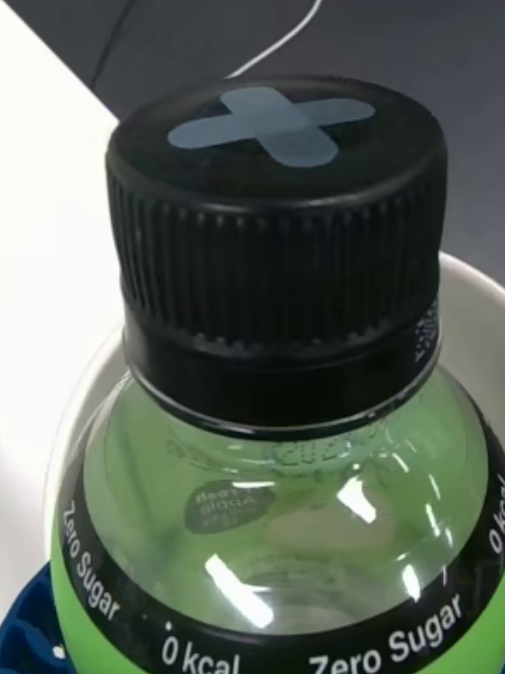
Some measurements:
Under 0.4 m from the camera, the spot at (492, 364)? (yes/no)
Yes
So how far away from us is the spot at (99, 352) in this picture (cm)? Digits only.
26.5
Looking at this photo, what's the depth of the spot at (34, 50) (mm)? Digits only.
585
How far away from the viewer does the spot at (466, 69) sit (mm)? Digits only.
1338
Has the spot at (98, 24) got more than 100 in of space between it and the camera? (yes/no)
No
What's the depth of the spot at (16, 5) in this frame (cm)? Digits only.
153.0
